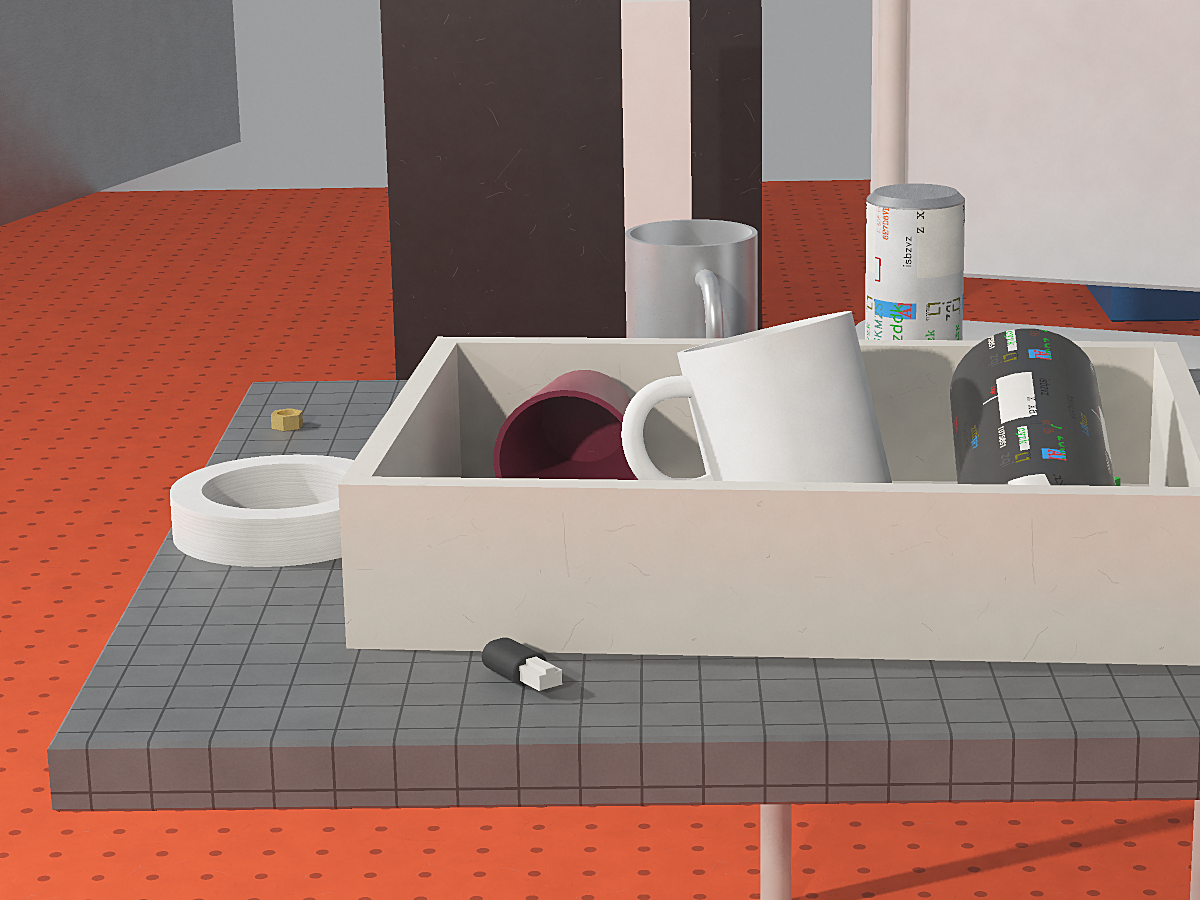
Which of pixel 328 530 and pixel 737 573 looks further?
pixel 328 530

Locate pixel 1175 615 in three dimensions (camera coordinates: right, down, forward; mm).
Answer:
(242, 69, 1097)

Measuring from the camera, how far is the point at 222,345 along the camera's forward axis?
4407 millimetres

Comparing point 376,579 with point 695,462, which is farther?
point 695,462

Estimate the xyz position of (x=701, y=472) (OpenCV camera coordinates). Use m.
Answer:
(0.053, 0.012, 1.360)

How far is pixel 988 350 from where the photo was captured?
1217 mm

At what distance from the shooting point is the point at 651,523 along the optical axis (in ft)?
3.640

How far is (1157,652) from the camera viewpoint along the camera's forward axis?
110.2 cm

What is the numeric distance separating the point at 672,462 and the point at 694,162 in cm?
268.8

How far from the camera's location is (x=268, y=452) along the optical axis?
4.701ft

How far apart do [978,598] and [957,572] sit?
0.015 metres

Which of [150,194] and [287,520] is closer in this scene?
[287,520]

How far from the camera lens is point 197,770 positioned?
1045mm

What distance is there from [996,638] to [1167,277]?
1421mm

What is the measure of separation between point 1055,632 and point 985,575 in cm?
3.9

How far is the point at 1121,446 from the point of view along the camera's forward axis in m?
1.333

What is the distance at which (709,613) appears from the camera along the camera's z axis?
3.669ft
